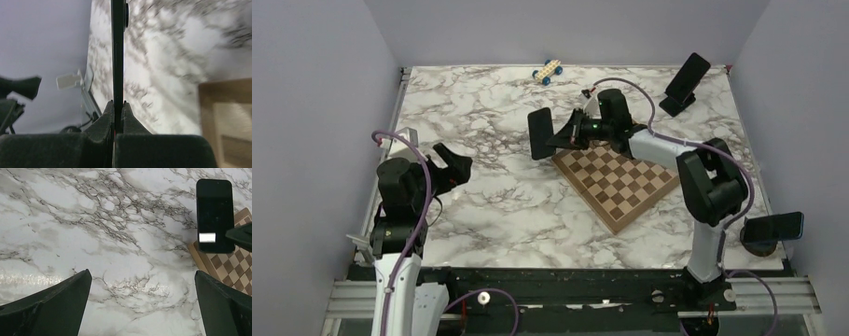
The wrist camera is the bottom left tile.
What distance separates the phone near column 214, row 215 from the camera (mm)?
Approximately 355 mm.
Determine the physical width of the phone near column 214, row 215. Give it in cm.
Best guess: 7.1 cm.
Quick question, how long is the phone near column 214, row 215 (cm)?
I make the phone near column 214, row 215 about 14.5 cm.
